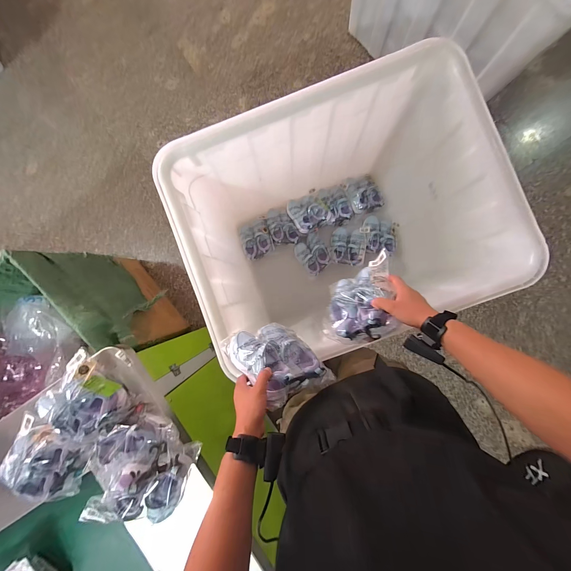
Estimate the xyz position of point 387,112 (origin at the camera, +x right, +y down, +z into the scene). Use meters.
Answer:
(0.373, -0.631, 0.901)

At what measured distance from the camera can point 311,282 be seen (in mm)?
1291

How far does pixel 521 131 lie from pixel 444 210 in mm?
944

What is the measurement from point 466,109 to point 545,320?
1296 millimetres

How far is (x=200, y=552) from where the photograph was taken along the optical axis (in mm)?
328

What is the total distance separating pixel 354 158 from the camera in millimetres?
1132

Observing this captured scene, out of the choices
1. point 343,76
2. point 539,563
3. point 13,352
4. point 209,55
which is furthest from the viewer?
point 209,55

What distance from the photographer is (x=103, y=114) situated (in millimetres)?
1443

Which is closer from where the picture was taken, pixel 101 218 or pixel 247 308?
pixel 247 308

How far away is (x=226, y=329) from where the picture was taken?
0.723m

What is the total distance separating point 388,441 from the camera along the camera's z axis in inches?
12.26

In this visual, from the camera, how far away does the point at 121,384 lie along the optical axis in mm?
634

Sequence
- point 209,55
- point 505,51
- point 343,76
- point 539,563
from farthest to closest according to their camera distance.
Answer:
point 209,55 → point 505,51 → point 343,76 → point 539,563

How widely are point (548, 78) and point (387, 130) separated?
41.78 inches

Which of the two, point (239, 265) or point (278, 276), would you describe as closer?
point (239, 265)

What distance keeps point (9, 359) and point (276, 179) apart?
1338 mm

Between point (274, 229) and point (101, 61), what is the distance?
1453 mm

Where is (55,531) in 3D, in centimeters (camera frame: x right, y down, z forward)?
(-63.5, 68.1, 68.5)

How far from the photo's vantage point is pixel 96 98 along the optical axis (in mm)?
1454

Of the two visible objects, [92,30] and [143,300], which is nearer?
[143,300]

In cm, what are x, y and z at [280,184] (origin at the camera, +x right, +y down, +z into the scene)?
(-2.5, -47.3, 115.7)

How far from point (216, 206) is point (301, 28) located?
123.5cm

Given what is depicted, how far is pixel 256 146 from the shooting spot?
80.5cm
